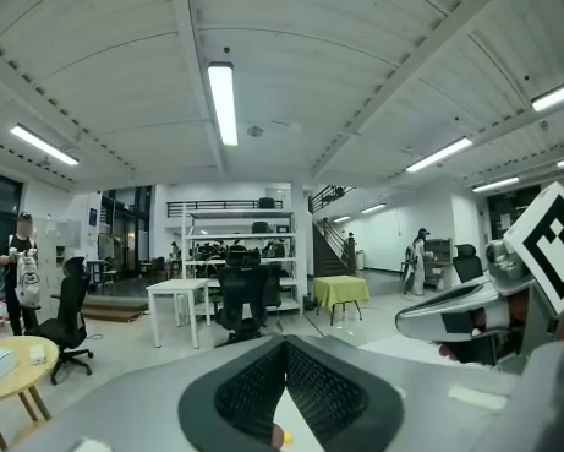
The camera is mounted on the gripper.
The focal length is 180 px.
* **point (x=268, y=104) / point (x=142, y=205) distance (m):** 5.287
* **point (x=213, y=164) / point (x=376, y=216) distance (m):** 5.257
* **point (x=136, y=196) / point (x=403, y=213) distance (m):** 8.246
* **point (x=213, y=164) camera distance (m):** 3.578
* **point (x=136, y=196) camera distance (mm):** 5039
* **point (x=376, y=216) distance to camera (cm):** 596.7
